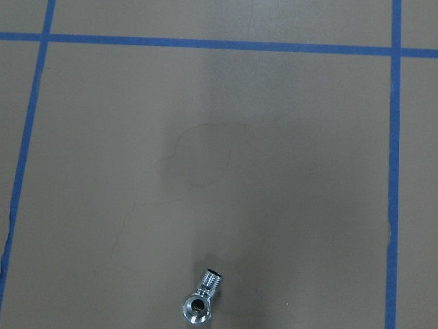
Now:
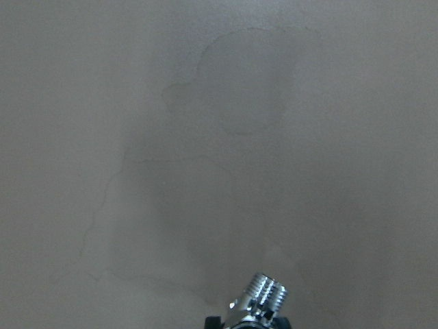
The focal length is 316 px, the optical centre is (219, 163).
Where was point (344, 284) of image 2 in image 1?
[260, 273]
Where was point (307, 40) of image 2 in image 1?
[238, 130]
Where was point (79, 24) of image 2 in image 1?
[108, 125]
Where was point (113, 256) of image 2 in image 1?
[128, 258]
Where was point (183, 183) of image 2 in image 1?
[167, 216]
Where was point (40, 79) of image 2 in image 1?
[87, 157]
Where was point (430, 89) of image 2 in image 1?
[311, 157]
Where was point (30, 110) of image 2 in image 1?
[81, 175]
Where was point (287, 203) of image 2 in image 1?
[226, 227]
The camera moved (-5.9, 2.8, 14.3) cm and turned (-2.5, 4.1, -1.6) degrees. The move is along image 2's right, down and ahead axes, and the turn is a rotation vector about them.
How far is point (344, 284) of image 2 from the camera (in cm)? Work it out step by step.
Same point in image 1: (260, 273)
Lens distortion: small
Corrected for the turn = (260, 273) rotated by (2.5, -4.1, 1.6) degrees = (234, 258)
Parallax in x = 234 - 344 = -110 px
Pixels from centre = 234 - 219 = 15 px
Depth = (focal length * move right - pixels from centre * move ahead) / parallax = (316 * (-5.9) - 15 * 14.3) / (-110) = (-1864.4 - 214.5) / (-110) = -2078.9 / (-110) = 18.9 cm
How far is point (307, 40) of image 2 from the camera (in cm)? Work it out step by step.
Same point in image 1: (238, 130)
Lens distortion: small
Corrected for the turn = (238, 130) rotated by (2.5, -4.1, 1.6) degrees = (217, 116)
Parallax in x = 217 - 307 = -90 px
Pixels from centre = 217 - 219 = -2 px
Depth = (focal length * move right - pixels from centre * move ahead) / parallax = (316 * (-5.9) - (-2) * 14.3) / (-90) = (-1864.4 - (-28.6)) / (-90) = -1835.8 / (-90) = 20.4 cm
